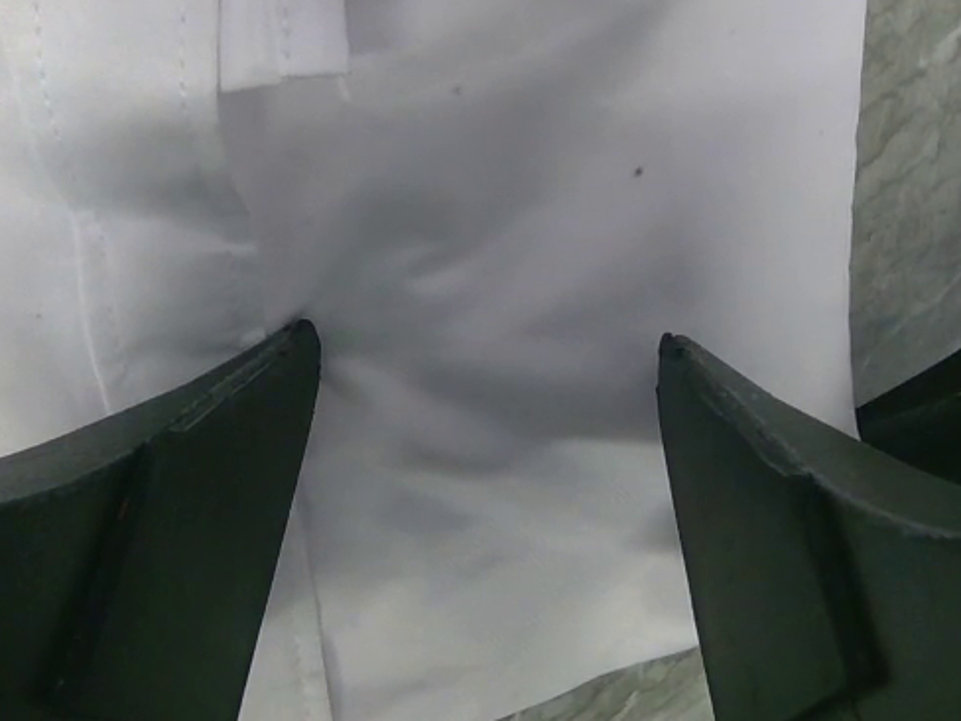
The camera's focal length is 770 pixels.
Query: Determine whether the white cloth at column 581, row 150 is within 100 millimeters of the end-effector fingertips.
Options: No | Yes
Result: Yes
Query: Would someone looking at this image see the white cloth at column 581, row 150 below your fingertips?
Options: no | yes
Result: no
